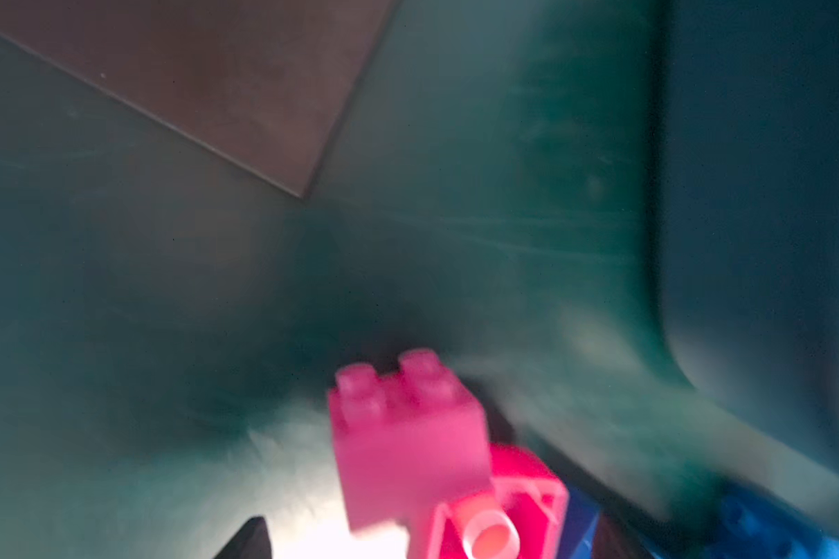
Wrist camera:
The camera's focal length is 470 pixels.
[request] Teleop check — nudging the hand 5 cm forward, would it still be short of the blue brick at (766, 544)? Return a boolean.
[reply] false
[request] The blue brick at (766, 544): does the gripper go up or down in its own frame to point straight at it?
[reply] In the end effector's frame, the vertical direction toward the blue brick at (766, 544) is down.
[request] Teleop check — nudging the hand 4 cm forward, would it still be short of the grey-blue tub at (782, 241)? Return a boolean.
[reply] false
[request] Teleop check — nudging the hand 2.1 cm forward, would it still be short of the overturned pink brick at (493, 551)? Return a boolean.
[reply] false
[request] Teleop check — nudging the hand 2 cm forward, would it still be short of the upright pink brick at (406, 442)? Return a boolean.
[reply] false
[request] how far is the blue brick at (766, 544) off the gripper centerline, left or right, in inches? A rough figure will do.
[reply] Compared with the fingertips, the blue brick at (766, 544) sits off to the side by 4 in right.
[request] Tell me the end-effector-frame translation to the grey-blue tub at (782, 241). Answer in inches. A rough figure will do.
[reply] In the gripper frame, the offset from the fingertips to the grey-blue tub at (782, 241) is 3 in right, 2 in up and 1 in forward.
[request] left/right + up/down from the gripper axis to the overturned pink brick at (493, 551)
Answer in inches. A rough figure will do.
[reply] The sideways and vertical offset from the gripper's axis to the overturned pink brick at (493, 551) is 1 in right and 1 in down.
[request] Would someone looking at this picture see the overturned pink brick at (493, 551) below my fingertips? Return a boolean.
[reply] True.
